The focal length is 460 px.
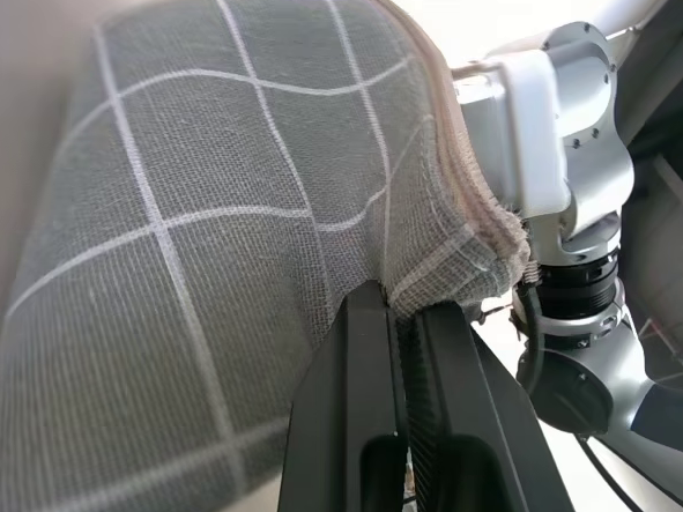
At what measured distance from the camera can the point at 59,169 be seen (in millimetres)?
108

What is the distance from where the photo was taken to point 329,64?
0.129 meters

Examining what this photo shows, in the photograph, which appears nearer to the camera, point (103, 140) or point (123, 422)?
point (123, 422)

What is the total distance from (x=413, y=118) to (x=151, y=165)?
0.194 ft

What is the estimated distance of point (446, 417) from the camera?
0.061m

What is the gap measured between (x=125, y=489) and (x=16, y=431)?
0.020 m

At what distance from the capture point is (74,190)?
100mm

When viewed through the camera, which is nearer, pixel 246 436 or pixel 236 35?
pixel 246 436

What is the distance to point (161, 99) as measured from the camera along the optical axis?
0.363 ft

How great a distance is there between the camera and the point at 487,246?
0.249 ft

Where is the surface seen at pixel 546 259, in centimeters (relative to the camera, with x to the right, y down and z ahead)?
(11.3, 0.2, 24.7)

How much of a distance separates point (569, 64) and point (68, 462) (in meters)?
0.200

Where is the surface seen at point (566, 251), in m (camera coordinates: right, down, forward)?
(0.118, -0.002, 0.235)

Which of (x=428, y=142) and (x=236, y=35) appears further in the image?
(x=236, y=35)

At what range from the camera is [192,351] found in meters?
0.080

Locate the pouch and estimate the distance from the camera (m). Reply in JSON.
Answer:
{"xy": [235, 247], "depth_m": 0.092}

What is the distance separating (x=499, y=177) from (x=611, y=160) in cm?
12.1

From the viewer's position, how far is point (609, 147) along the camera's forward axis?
204 mm
